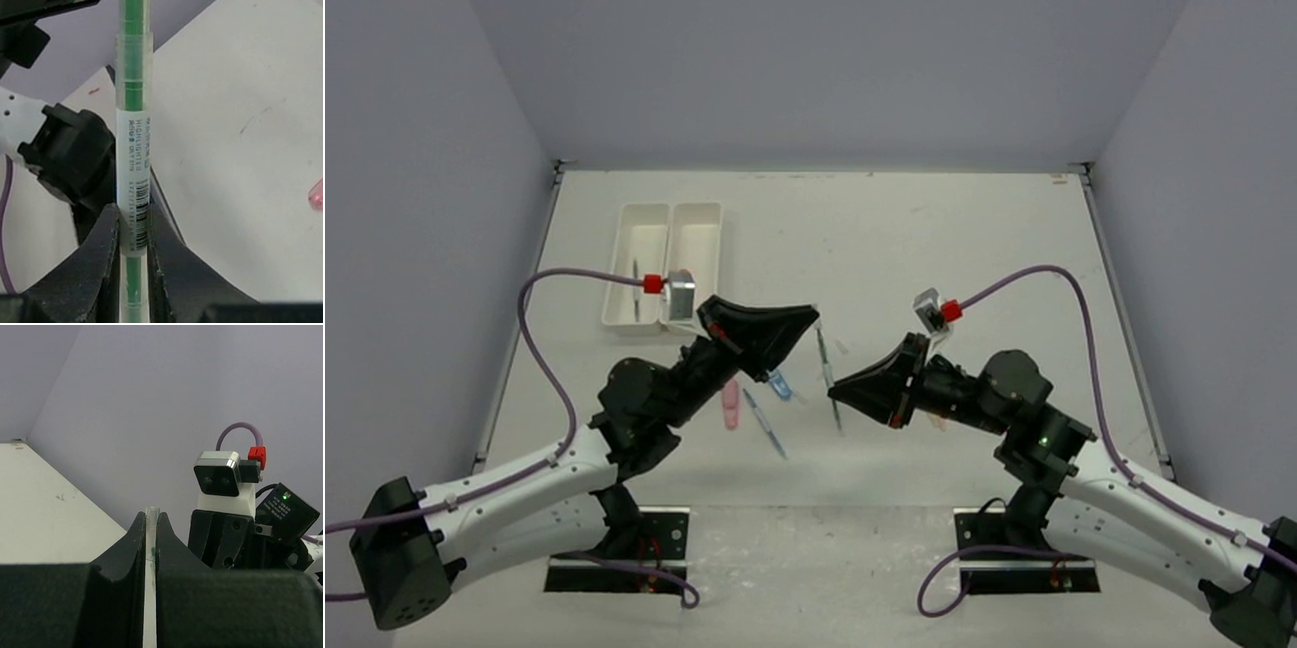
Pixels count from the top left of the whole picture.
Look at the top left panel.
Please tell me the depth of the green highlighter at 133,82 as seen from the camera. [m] About 0.134 meters
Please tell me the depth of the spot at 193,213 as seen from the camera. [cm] About 50.7 centimeters
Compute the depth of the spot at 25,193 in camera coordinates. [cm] About 71.5 centimeters
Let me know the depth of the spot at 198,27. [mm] About 697 millimeters
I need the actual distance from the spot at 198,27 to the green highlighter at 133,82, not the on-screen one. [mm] About 592 millimeters
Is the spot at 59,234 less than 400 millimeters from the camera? No
